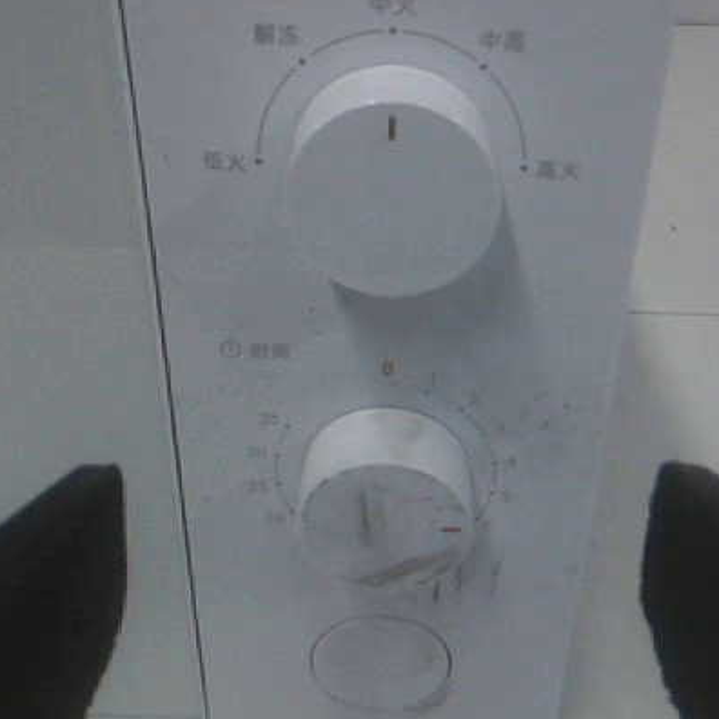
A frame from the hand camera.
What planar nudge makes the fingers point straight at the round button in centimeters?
left by 0.0; down by 9.9
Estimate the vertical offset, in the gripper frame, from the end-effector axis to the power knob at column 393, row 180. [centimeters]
up by 3.6
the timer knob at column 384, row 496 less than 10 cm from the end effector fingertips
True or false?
true
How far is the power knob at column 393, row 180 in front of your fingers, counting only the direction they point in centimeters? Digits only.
4.4
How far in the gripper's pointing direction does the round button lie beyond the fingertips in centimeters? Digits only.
8.3
